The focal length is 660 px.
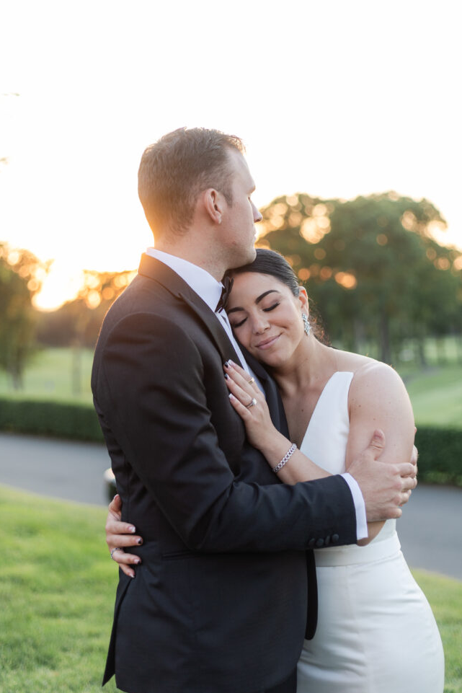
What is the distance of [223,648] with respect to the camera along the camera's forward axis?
78.3 inches

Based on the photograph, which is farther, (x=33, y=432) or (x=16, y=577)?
(x=33, y=432)

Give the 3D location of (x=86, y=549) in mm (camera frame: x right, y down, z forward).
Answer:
(-1604, 2254, 7366)

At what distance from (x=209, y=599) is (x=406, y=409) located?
1097mm

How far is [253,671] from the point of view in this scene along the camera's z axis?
204 cm

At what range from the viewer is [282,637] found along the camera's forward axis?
2.15 m

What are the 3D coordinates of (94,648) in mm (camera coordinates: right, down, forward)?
(-992, 2189, 4798)

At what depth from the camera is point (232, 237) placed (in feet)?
7.38

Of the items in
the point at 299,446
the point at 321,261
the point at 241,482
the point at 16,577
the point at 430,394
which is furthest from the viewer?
the point at 321,261

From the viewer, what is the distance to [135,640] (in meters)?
2.04

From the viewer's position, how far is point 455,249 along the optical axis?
52312 millimetres

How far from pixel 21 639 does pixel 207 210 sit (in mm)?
3936

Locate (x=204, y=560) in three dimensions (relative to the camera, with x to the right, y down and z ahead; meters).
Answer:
(-0.08, 0.65, 2.00)

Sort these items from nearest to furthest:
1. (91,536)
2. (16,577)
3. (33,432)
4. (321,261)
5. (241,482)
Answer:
(241,482)
(16,577)
(91,536)
(33,432)
(321,261)

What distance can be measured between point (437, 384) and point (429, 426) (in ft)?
101

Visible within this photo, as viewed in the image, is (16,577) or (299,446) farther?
(16,577)

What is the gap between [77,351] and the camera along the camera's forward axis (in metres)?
43.9

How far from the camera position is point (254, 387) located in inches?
87.9

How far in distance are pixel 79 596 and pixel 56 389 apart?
47.7 m

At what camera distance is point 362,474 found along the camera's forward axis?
88.5 inches

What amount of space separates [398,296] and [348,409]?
41336mm

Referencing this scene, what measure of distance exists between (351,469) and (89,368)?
2949 inches

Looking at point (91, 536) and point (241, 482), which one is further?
point (91, 536)
